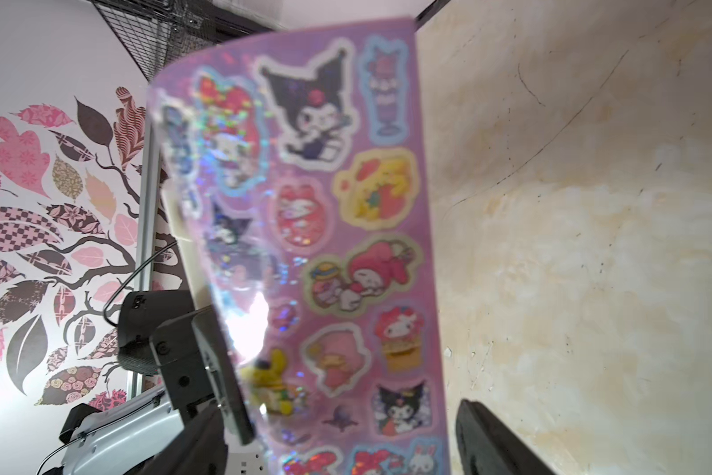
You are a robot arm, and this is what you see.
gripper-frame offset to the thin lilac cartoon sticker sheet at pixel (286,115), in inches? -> left 0.5 / up 3.3 / forward 0.2
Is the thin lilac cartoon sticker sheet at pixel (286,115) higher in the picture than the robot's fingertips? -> yes
